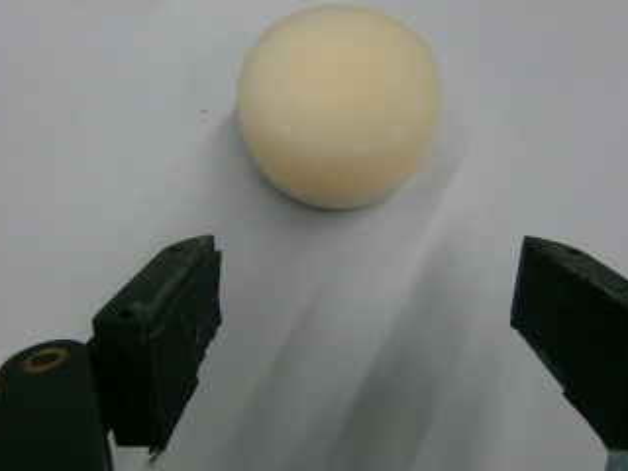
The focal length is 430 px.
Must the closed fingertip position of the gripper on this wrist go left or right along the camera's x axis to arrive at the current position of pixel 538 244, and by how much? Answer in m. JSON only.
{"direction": "right", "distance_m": 0.034}

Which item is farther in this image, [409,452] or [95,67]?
[95,67]

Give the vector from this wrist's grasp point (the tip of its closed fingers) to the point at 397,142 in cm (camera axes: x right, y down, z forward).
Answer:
(1.1, -3.5, 1.2)

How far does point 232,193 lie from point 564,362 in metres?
0.117

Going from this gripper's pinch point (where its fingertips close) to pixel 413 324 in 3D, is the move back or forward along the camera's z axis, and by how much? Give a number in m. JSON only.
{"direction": "forward", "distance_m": 0.024}

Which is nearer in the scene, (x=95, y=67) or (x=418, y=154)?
(x=418, y=154)

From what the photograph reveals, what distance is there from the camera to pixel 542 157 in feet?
0.516

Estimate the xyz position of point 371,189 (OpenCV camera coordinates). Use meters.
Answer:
(0.018, -0.014, 0.131)

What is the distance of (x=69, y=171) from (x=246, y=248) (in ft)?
0.250

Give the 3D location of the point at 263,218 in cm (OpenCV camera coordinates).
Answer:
(-1.8, -0.6, 15.3)

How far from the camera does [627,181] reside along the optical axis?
152 millimetres

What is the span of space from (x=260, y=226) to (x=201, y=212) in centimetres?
2.2

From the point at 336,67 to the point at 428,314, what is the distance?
84 millimetres

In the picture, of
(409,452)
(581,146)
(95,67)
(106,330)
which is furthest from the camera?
(95,67)

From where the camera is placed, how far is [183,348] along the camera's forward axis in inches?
3.02

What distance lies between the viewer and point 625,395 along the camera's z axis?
0.217ft

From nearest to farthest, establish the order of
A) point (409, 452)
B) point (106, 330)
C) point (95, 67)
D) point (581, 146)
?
1. point (106, 330)
2. point (409, 452)
3. point (581, 146)
4. point (95, 67)

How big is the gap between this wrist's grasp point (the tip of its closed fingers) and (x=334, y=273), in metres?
0.033

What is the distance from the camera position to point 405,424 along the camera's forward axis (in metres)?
0.126

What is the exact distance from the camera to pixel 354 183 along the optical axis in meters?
0.128

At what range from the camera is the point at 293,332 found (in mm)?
138

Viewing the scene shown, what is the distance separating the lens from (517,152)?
0.159 meters

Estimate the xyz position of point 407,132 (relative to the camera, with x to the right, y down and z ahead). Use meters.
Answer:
(0.028, -0.031, 0.126)

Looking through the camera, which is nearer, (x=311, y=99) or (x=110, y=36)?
(x=311, y=99)

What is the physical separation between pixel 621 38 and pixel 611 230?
9.3 centimetres

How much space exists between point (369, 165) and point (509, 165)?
0.065 metres

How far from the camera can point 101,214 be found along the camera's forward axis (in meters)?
0.157
